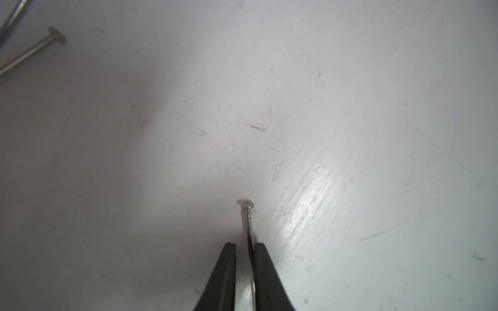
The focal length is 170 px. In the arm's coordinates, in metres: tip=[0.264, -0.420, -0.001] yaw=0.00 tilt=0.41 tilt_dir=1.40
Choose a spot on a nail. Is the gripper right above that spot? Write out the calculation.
Nail: at (250, 238)
Going straight down, the gripper lands at: (246, 251)
Gap right in the image ≈ 0.001 m
Gap up in the image ≈ 0.012 m
Image right, in the arm's axes = (cos(yaw), sin(yaw)) = (cos(0.00), sin(0.00)) = (1.000, 0.000)
Image up, in the arm's axes = (-sin(yaw), cos(yaw)) = (0.000, 1.000)
Move = gap right · image right + gap up · image up = 0.001 · (1.000, 0.000) + 0.012 · (0.000, 1.000) = (0.001, 0.012) m
Goal = tip + move = (0.264, -0.420) + (0.001, 0.012) = (0.265, -0.408) m
Length of the move = √(0.001² + 0.012²) = 0.012 m
Lined up (within 0.02 m)? 0.012 < 0.02, so yes
